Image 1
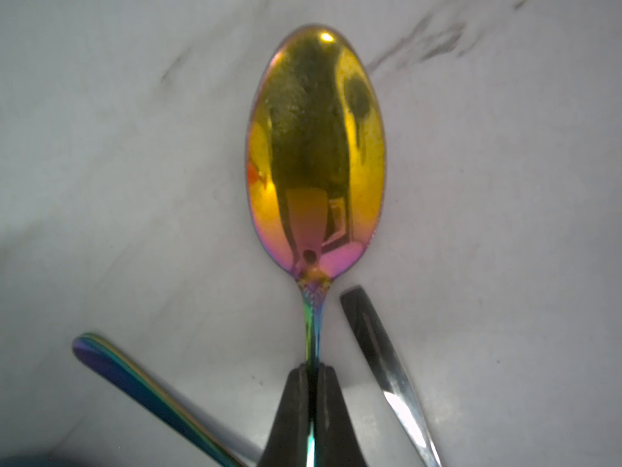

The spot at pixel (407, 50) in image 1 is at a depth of 9cm.
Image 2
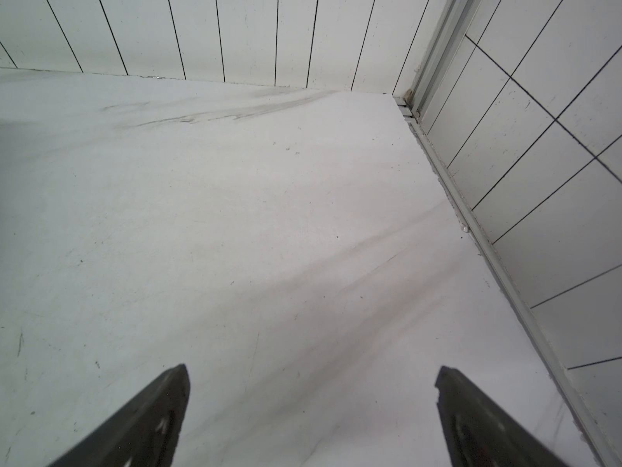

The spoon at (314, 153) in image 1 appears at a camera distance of 7cm.
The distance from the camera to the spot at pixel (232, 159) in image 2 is 30cm.
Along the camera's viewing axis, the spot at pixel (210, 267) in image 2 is 22cm out.
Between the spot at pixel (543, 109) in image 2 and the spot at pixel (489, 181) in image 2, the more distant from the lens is the spot at pixel (489, 181) in image 2.
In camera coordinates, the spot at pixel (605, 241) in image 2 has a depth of 24cm.
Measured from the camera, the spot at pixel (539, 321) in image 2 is 29cm away.
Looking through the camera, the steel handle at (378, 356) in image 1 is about 10cm away.
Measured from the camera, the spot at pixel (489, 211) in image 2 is 35cm away.
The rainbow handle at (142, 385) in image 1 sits 10cm from the camera.
